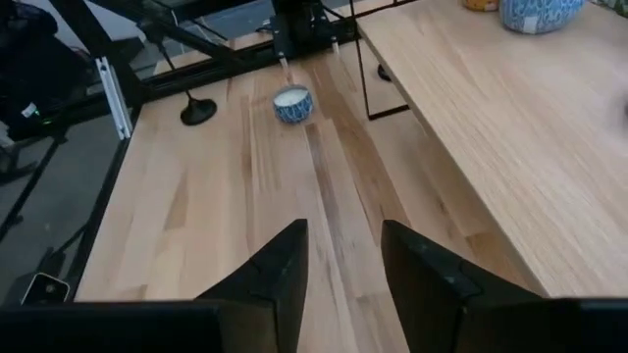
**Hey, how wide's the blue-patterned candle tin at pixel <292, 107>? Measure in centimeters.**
The blue-patterned candle tin at pixel <292, 107>: about 6 cm.

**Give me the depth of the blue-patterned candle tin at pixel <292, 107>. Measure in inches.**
Estimated at 19 in.

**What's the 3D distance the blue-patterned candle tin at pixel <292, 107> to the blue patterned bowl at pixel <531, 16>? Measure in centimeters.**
The distance is about 31 cm.

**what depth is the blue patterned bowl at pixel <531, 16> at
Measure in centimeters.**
That's 26 cm.

